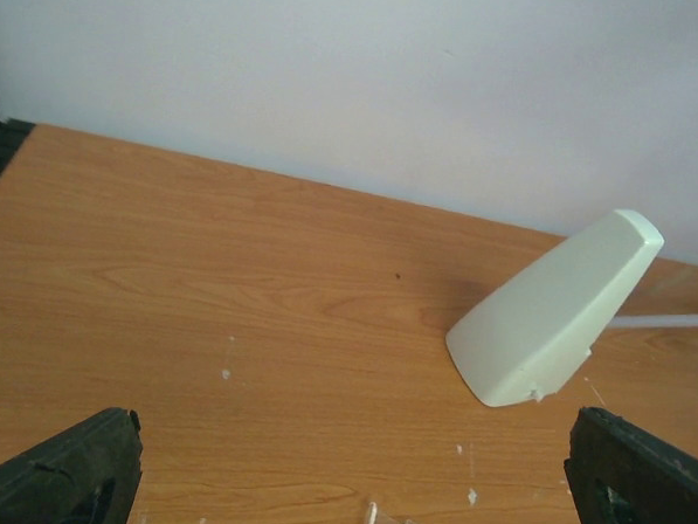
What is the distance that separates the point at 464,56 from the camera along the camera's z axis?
0.501 m

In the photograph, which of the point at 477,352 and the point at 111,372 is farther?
the point at 477,352

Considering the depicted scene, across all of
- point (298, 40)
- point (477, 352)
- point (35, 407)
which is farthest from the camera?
point (298, 40)

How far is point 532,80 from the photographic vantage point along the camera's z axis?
528 millimetres

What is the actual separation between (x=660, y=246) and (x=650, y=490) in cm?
32.9

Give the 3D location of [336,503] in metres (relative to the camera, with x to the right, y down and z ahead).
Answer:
(-0.009, 0.173, 0.323)

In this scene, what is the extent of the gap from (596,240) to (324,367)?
9.62 inches

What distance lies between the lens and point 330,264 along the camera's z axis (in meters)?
0.490

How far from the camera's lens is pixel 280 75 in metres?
0.496

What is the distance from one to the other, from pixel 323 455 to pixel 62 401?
0.188m

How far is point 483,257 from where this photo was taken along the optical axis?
59.5 cm

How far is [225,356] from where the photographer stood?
1.228 ft

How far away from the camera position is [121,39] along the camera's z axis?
454 millimetres

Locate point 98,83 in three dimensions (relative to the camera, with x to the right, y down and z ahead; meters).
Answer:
(-0.266, -0.189, 0.482)

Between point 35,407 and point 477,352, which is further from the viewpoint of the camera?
point 477,352

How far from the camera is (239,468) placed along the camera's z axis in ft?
1.041

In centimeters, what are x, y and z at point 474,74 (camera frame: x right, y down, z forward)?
(14.1, -21.1, 51.7)

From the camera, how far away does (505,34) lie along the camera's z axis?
488mm

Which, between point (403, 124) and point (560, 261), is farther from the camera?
point (403, 124)

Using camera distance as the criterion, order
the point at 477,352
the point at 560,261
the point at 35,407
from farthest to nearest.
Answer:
1. the point at 477,352
2. the point at 560,261
3. the point at 35,407

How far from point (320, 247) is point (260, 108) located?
6.85 inches

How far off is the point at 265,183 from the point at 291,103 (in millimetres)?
97

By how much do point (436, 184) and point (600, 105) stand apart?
217 mm
